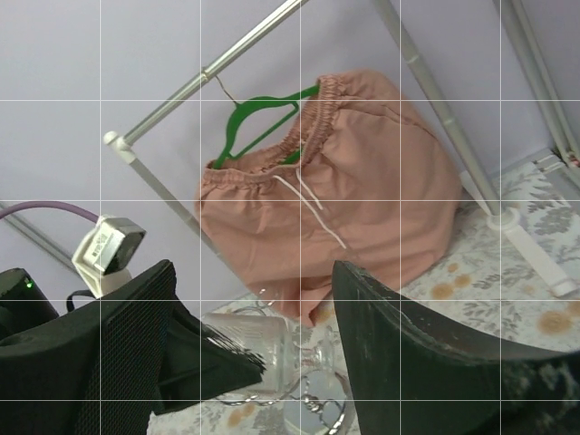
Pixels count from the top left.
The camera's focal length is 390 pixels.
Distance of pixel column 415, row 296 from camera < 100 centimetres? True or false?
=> True
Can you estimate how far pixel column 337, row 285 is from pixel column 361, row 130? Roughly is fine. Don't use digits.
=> Fifty-three centimetres
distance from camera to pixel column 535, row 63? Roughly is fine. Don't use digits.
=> Seventy-four centimetres
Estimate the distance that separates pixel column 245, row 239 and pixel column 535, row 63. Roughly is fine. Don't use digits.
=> Sixty-two centimetres
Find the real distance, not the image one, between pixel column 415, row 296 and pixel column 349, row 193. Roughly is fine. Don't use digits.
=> Twenty-four centimetres
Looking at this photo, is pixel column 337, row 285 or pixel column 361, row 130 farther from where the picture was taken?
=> Pixel column 361, row 130
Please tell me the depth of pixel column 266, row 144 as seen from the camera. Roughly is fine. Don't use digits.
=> Sixty-nine centimetres
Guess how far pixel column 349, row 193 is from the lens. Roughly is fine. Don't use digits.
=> Seventy-two centimetres
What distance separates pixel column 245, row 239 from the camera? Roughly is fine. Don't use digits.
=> Seventy-seven centimetres
